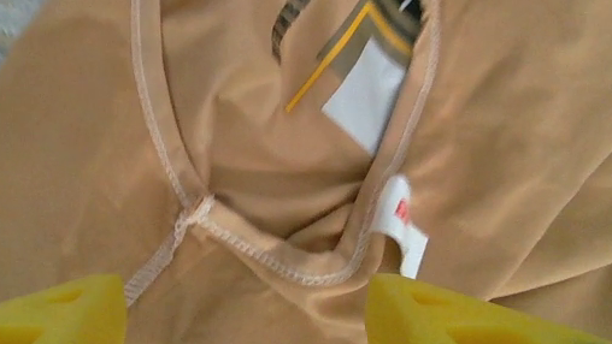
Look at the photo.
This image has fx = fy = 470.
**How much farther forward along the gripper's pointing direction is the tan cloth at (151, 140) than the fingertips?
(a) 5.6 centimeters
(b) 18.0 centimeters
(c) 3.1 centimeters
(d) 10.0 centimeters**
d

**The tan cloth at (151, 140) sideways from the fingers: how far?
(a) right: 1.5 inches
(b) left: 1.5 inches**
b

